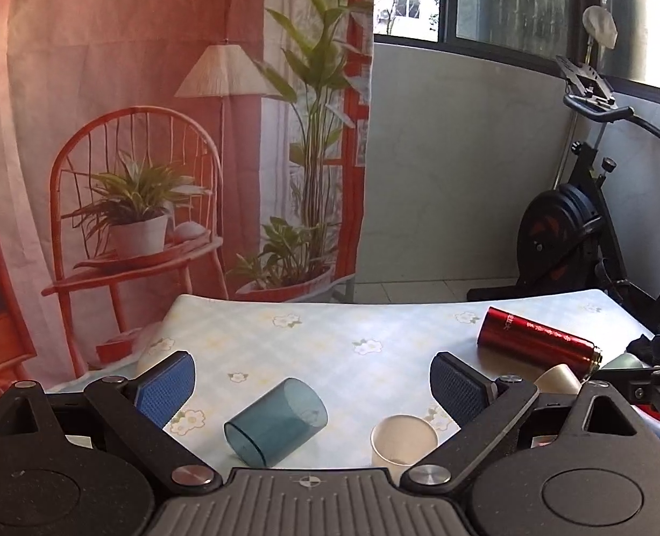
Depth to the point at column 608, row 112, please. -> 89.1 cm
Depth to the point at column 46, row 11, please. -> 46.5 cm
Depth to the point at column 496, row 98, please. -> 137.5 cm
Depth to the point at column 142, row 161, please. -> 73.2 cm
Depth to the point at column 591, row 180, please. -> 113.8 cm
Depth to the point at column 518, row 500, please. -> 5.1 cm
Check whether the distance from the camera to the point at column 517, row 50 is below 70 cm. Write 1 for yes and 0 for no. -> 0
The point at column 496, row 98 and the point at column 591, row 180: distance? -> 49.6 cm
